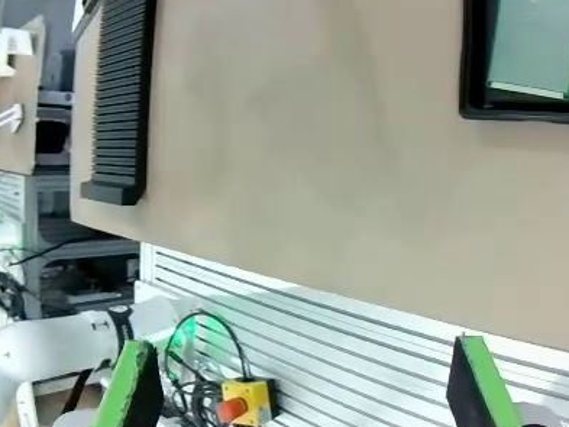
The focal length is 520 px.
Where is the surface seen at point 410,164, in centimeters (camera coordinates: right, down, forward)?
(12.9, -5.0, 52.3)

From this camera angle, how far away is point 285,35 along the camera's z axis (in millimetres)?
636

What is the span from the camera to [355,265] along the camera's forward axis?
1.894 ft

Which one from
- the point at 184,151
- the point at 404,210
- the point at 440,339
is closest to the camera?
the point at 404,210

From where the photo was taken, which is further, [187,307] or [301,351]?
[187,307]

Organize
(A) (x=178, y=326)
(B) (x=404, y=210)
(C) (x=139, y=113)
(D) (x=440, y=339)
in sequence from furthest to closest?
1. (A) (x=178, y=326)
2. (C) (x=139, y=113)
3. (D) (x=440, y=339)
4. (B) (x=404, y=210)

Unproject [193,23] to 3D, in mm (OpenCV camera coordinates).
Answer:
(-143, -297, 771)

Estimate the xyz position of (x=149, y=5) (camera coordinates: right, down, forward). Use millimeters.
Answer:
(-235, -362, 836)

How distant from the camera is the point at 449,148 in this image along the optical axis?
0.491 m

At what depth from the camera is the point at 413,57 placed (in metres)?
0.513

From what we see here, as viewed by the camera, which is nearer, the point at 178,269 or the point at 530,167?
the point at 530,167

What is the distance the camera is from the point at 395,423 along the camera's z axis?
0.717 m

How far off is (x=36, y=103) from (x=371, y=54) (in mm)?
1572

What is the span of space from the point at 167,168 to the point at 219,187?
14.0cm

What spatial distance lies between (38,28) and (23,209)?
2.288 feet

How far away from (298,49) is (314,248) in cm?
24.4

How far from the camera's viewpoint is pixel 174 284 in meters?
1.101

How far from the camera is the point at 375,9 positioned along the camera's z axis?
21.28 inches

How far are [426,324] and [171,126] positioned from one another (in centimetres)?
49.4

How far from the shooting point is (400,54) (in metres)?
0.523

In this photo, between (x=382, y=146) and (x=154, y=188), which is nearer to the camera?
(x=382, y=146)

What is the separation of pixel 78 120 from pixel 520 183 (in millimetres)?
930

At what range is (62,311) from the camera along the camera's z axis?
7.120 feet
